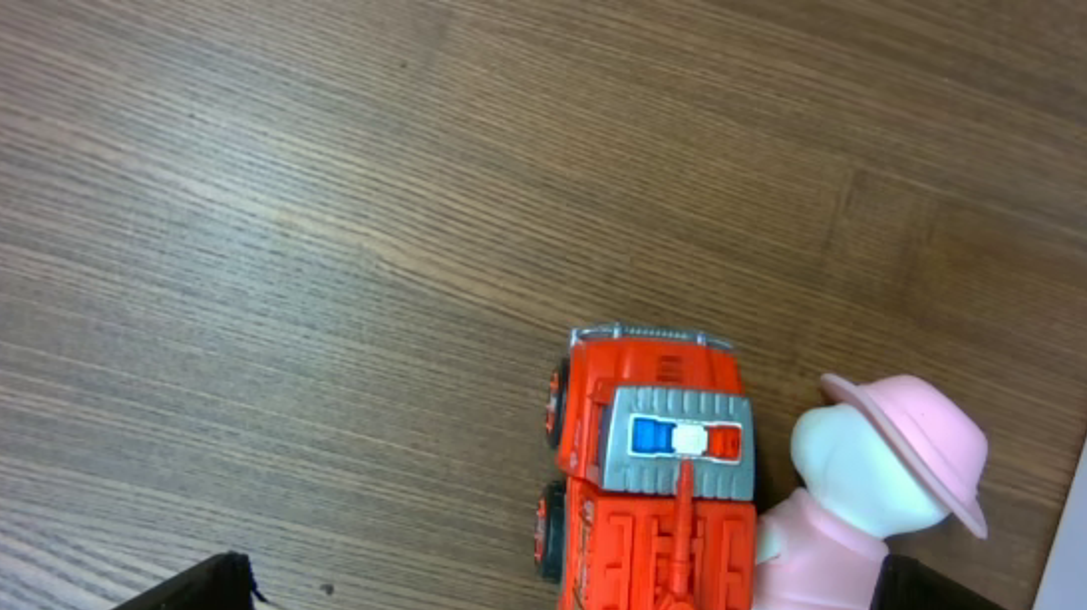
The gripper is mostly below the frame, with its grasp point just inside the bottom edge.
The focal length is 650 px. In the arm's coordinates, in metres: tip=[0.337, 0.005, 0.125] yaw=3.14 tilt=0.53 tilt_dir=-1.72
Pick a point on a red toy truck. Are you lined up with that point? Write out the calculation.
Red toy truck: pixel (648, 513)
Where the gripper would land: (532, 478)
Gap right in the image: about 0.028 m
Gap up in the image: about -0.002 m
Image right, in the arm's axes = (cos(yaw), sin(yaw)) = (cos(3.14), sin(3.14)) = (-1.000, 0.002)
Image up, in the arm's axes = (-sin(yaw), cos(yaw)) = (-0.002, -1.000)
Move = gap right * image right + gap up * image up = 0.028 * (-1.000, 0.002) + (-0.002) * (-0.002, -1.000) = (-0.028, 0.002) m
Target = tip + move = (0.337, 0.005) + (-0.028, 0.002) = (0.309, 0.007) m
Length of the move = sqrt((-0.028)^2 + 0.002^2) = 0.028 m
Lined up (within 0.02 m)? 0.028 >= 0.02, so no
